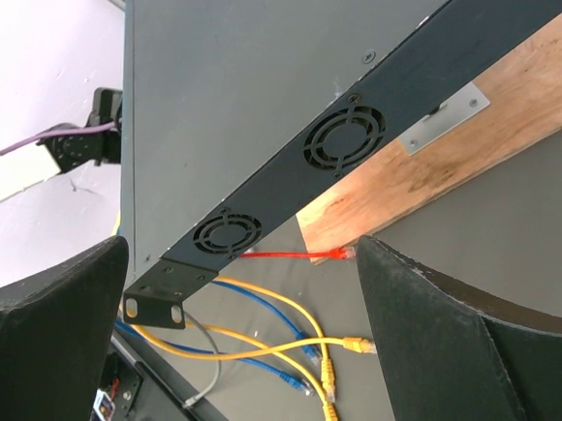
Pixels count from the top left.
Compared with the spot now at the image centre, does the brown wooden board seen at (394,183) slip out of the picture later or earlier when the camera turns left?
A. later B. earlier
B
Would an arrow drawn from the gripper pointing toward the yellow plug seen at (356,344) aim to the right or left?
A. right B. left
A
